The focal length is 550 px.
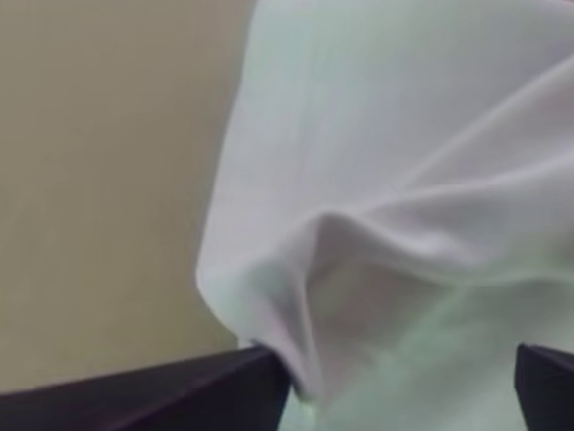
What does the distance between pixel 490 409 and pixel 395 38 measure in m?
0.139

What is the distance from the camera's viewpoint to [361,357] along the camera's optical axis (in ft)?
0.528

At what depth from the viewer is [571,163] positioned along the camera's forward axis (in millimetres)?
148

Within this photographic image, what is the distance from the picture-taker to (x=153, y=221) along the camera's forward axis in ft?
0.649

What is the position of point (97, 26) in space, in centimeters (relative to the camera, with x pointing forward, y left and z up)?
(25.0, 9.7, 9.1)

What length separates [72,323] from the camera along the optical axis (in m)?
0.184

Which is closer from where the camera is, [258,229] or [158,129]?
[258,229]

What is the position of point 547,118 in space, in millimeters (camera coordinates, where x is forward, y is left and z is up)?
(163, -85, 33)

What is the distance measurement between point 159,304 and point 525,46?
0.530 feet

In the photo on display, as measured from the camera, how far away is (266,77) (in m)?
0.216

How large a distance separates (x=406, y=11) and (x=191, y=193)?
0.356ft

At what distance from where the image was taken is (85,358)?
178 millimetres

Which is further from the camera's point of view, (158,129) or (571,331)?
(158,129)

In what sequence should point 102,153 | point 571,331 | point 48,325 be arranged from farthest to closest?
point 102,153
point 48,325
point 571,331

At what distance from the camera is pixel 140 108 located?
0.728ft

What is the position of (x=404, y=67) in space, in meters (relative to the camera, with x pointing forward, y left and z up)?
(0.196, -0.043, 0.056)

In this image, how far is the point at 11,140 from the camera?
0.225 metres

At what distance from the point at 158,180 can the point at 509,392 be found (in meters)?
0.145

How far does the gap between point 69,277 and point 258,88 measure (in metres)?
0.103

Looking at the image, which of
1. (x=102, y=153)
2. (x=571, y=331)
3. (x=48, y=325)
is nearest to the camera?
(x=571, y=331)

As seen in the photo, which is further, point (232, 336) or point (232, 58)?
point (232, 58)

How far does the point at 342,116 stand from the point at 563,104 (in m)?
0.079

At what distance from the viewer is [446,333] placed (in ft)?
0.527
